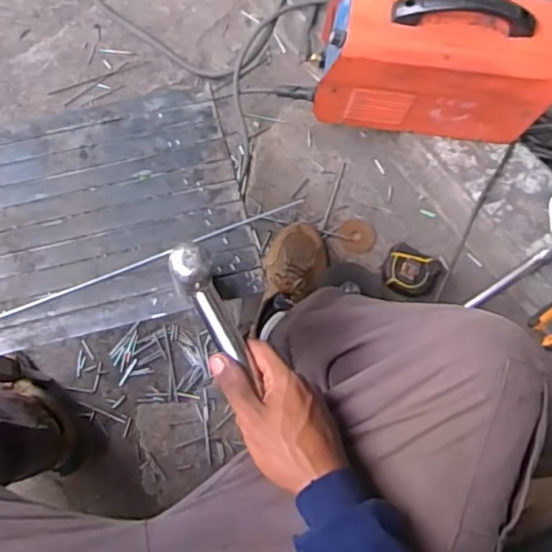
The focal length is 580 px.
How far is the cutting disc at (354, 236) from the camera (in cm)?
101.2
